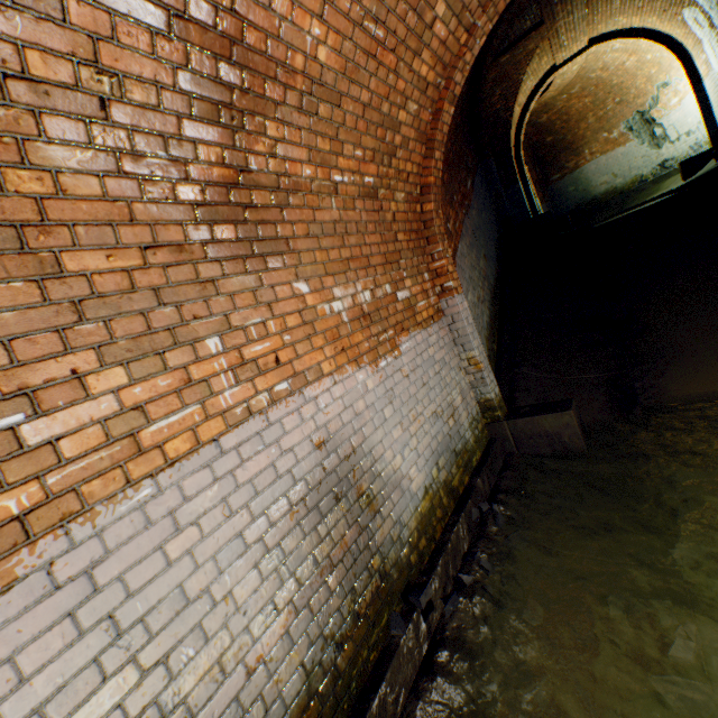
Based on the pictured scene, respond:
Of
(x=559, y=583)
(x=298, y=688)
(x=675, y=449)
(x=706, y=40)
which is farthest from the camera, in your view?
(x=706, y=40)

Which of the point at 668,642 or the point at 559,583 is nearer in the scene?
the point at 668,642

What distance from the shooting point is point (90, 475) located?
132 cm

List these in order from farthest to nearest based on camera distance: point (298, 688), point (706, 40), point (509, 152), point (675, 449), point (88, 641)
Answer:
point (509, 152)
point (706, 40)
point (675, 449)
point (298, 688)
point (88, 641)

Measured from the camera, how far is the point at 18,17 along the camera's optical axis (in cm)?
116

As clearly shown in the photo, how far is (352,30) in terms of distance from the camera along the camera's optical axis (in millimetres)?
2305

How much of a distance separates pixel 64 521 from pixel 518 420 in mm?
4008

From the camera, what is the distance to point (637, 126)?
40.6 ft

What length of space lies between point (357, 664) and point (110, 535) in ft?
5.18

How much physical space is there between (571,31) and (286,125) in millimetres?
11297

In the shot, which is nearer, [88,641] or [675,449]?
[88,641]

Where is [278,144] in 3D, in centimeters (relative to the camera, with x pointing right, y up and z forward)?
(-48, 129, 216)

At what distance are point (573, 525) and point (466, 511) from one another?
967 mm

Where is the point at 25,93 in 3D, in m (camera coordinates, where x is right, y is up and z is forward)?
(-1.13, 0.90, 1.21)

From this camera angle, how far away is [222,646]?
1.53 meters

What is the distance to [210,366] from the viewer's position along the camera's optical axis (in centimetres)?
178

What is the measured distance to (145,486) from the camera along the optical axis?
1454mm

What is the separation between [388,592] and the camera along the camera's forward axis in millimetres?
2373

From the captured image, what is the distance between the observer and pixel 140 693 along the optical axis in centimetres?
129

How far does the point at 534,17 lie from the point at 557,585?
11.0 meters

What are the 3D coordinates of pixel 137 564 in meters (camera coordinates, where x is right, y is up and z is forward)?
(-0.85, -0.79, 1.37)

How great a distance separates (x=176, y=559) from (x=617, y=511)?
141 inches
